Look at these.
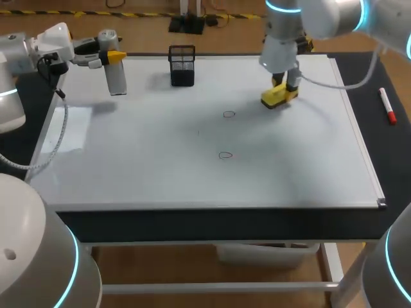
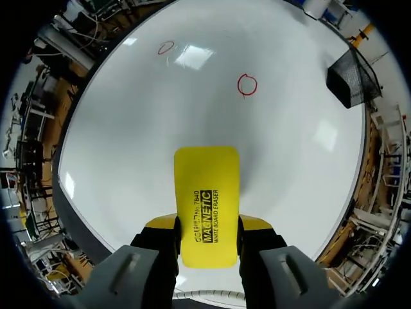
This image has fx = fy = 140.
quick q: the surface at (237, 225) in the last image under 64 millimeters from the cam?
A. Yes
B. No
B

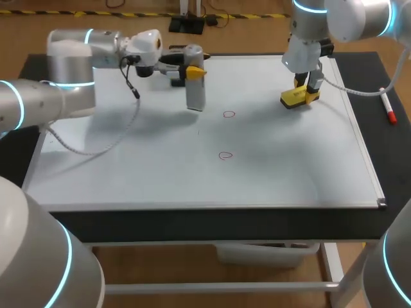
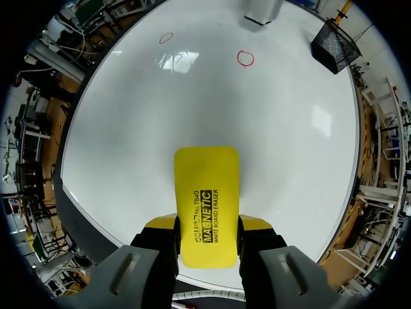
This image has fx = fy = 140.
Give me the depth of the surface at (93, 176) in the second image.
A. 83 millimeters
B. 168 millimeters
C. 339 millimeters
B

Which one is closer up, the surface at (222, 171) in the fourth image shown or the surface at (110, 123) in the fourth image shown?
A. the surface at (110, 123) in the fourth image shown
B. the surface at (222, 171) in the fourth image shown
B

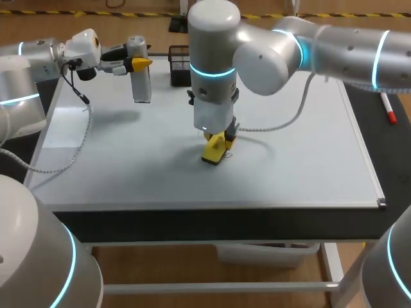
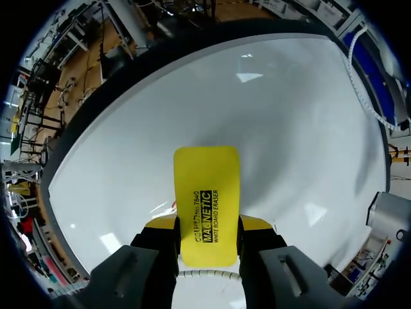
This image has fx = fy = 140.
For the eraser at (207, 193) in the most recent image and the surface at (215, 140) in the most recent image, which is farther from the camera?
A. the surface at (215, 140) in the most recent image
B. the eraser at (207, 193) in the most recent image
A

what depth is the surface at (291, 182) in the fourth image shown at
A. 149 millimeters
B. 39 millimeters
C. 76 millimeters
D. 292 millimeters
A

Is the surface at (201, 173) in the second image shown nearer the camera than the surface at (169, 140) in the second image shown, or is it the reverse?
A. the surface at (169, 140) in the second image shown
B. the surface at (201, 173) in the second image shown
B

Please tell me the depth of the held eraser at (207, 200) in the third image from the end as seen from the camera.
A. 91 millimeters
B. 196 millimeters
A

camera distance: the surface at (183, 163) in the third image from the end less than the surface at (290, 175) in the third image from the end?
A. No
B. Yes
B

